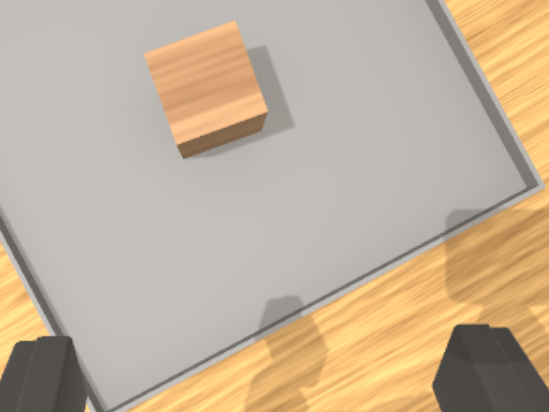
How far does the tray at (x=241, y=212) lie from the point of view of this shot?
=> ~25.6 centimetres
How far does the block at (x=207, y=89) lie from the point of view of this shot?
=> ~22.0 centimetres
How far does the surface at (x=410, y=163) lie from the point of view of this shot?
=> ~26.5 centimetres
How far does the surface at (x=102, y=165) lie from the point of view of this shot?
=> ~25.2 centimetres
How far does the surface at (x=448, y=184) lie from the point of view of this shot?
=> ~26.6 centimetres
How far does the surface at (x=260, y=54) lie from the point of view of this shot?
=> ~26.2 centimetres
